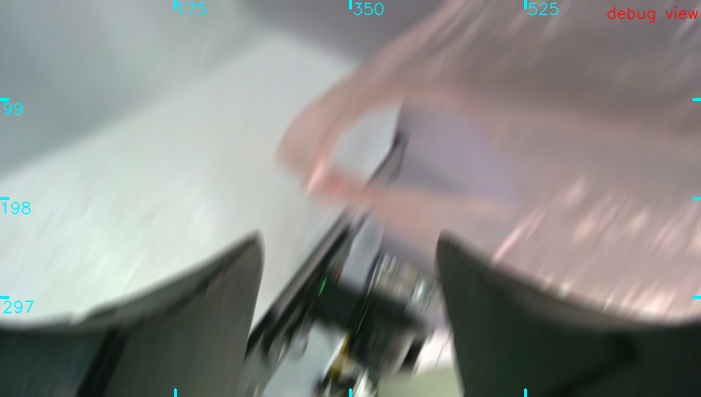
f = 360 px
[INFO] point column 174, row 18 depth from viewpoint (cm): 13.6
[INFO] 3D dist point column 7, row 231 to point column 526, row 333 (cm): 15.5
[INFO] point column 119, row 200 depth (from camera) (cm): 14.8
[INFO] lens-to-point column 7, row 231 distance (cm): 11.5
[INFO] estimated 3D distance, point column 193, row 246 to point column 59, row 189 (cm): 8.9
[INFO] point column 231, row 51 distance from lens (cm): 17.1
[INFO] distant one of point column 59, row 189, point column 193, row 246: point column 193, row 246
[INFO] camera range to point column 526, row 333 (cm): 7.2
